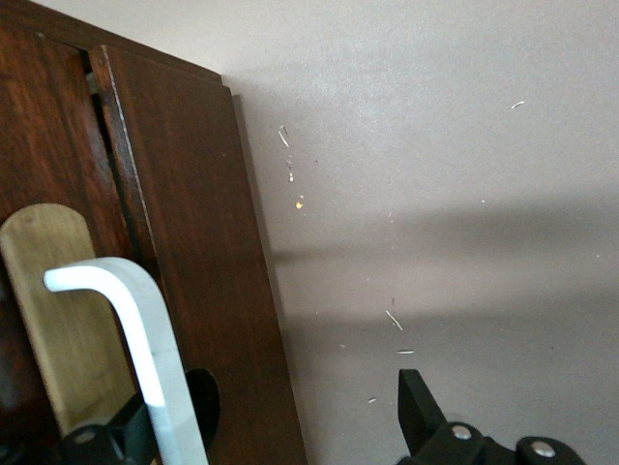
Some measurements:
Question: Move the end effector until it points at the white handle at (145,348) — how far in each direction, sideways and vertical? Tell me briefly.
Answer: Slide 0.041 m left and 0.032 m up.

